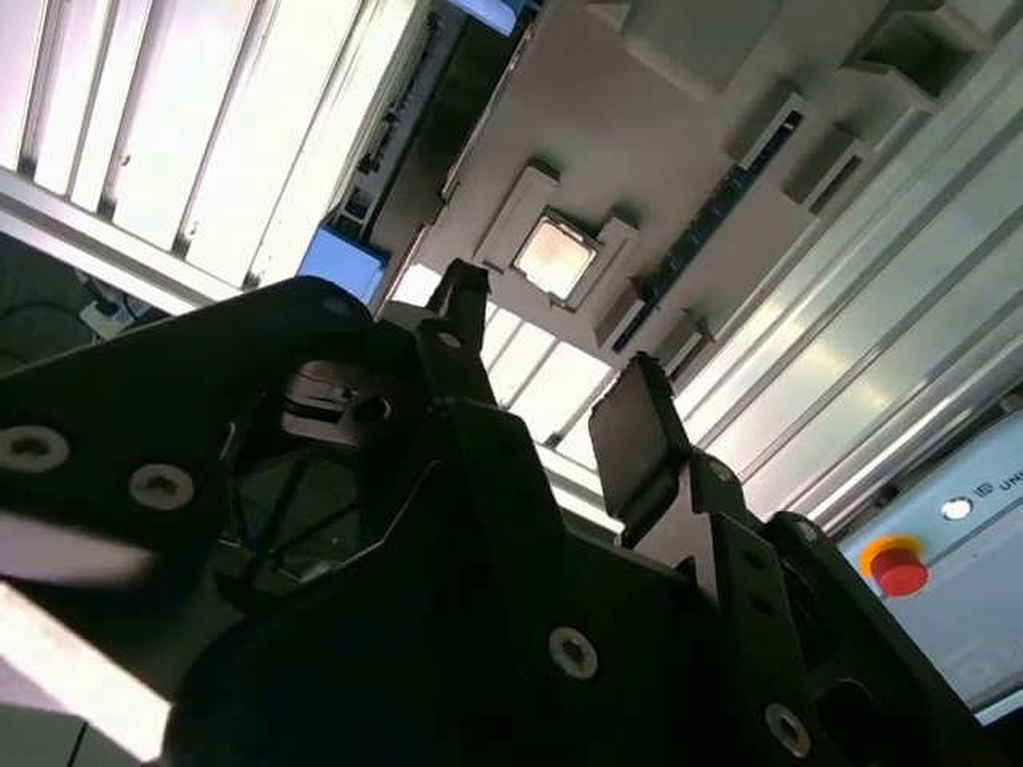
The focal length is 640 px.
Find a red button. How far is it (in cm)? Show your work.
Location: (900, 574)
Opposite edges: (881, 553), (914, 591)
Apparent span = √((914 - 881)² + (591 - 553)²) = 50 px
Physical span ≈ 2.9 cm
Distance = focal length · physical span / apparent span = 640 · 2.9 / 50 = 37.1 cm
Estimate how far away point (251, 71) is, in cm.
29.3
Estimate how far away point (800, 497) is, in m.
0.418
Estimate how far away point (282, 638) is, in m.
0.060
